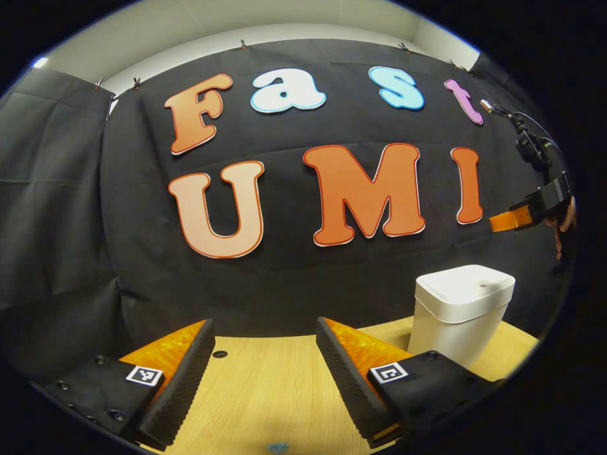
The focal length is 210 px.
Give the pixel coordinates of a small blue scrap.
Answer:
[277, 448]

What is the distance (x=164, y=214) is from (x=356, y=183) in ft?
1.973

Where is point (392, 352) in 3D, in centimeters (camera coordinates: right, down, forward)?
(5.2, 7.4, 8.5)

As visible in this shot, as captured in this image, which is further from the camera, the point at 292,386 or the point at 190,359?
the point at 292,386

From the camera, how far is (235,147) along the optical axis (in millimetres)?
530

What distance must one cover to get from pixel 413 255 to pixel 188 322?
0.789 m

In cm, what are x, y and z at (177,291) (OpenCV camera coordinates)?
(-42.4, 25.5, 59.0)

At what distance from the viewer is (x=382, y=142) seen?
0.509 m

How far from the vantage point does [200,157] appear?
0.539 m

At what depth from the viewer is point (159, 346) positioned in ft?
0.251

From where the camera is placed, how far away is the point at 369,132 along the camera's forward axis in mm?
507

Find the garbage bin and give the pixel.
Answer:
(459, 312)

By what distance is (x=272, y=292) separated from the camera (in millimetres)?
580

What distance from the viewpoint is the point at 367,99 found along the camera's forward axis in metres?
0.494

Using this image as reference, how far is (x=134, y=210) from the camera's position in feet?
1.753

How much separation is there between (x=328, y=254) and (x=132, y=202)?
2.184 ft

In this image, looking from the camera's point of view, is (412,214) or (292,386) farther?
(412,214)

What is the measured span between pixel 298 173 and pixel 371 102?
349mm

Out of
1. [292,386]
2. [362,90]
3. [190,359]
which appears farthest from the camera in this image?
[362,90]
